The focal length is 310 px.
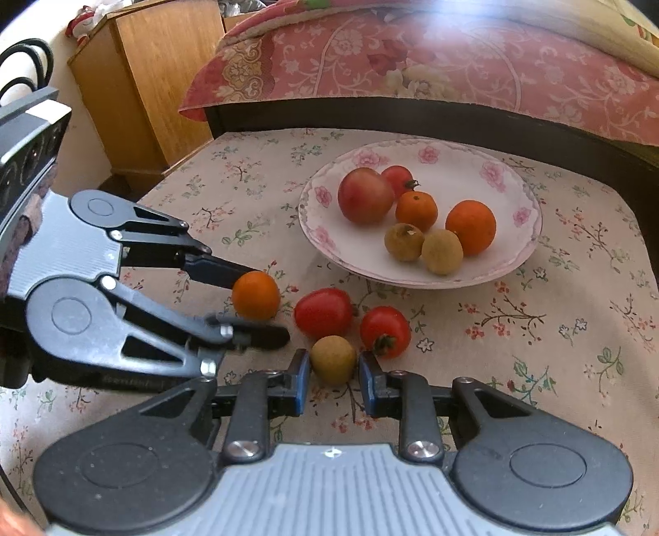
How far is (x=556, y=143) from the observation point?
0.243 m

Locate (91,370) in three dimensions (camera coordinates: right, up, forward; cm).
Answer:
(-8.7, -3.0, 8.2)

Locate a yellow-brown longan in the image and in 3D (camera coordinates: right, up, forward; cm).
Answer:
(333, 360), at (0.1, -3.6, 14.8)

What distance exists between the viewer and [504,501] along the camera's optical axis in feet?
0.123

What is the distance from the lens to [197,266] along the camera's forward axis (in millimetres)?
176

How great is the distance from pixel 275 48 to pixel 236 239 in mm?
303

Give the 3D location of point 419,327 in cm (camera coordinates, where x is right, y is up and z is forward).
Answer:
(5.3, -2.5, 18.1)

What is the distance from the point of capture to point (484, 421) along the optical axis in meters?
0.062

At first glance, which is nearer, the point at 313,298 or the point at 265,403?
the point at 265,403

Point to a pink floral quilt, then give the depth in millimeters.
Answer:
(452, 62), 249 millimeters

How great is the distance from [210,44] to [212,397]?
1001 mm

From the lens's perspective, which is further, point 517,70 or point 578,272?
point 517,70

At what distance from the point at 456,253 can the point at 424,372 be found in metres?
0.072

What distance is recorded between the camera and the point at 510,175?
21.4 cm

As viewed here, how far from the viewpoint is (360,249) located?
0.217 meters

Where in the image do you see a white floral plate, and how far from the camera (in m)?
(522, 248), 0.166 m

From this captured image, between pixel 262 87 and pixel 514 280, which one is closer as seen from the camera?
pixel 514 280

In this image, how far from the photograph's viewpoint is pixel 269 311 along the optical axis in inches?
7.54

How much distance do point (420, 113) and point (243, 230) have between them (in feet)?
0.792

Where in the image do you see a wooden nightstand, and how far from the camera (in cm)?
(148, 83), 56.1 cm

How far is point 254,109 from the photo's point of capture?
398 millimetres
